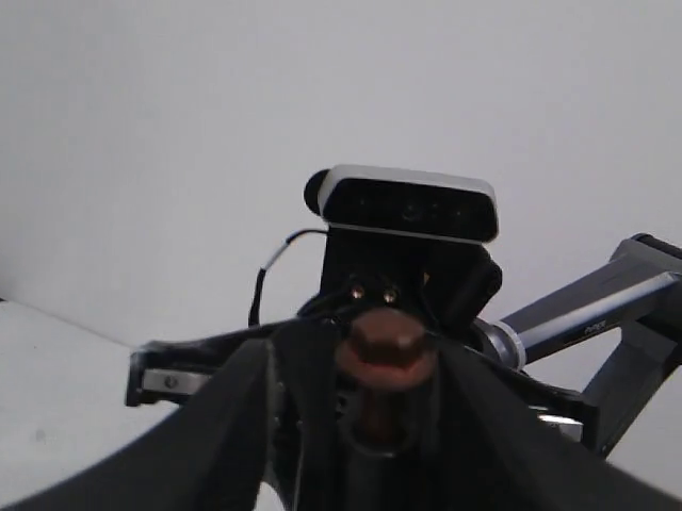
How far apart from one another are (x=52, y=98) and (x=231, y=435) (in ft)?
2.15

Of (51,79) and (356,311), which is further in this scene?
(51,79)

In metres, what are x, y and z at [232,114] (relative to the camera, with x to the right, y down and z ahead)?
(-0.127, -0.138, 0.613)

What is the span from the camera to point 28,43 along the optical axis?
0.61 m

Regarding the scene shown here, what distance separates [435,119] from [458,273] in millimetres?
388

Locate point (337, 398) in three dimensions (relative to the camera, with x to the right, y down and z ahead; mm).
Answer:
(-1, 40, 128)

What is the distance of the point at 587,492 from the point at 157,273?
2.224 ft

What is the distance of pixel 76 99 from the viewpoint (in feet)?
2.05

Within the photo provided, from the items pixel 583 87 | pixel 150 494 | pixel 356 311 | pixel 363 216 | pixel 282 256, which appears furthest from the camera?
pixel 282 256

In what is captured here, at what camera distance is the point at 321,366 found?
0.476 feet

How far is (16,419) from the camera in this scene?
0.55 m

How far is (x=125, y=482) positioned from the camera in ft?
0.21

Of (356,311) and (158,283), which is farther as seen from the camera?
(158,283)

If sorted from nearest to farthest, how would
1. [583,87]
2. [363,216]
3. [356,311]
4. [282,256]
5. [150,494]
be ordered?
[150,494]
[356,311]
[363,216]
[583,87]
[282,256]

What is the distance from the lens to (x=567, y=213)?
1.988 feet

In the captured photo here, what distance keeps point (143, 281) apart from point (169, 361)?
0.55 metres

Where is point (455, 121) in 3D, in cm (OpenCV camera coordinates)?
(12.6, -12.3, 58.6)

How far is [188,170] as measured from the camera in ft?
2.10

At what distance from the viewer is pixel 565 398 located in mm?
182

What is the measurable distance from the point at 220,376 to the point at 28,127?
66.5cm

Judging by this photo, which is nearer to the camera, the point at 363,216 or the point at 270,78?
the point at 363,216

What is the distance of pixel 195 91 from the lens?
60.8 cm

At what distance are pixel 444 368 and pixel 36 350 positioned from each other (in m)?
0.69
